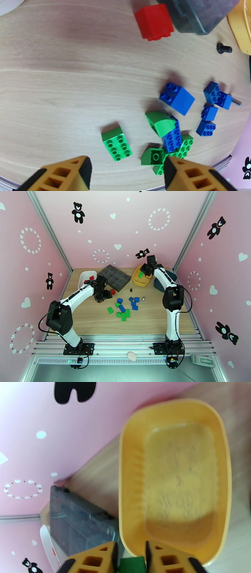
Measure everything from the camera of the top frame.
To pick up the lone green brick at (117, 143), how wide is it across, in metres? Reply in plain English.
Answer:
Width-wise, the lone green brick at (117, 143) comes in at 0.031 metres.
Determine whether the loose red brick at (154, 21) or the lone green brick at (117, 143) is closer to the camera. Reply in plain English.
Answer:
Measured from the camera, the closer of the loose red brick at (154, 21) and the lone green brick at (117, 143) is the loose red brick.
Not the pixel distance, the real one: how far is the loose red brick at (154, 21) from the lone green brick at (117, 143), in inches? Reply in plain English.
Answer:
The straight-line distance between the loose red brick at (154, 21) and the lone green brick at (117, 143) is 6.5 inches.
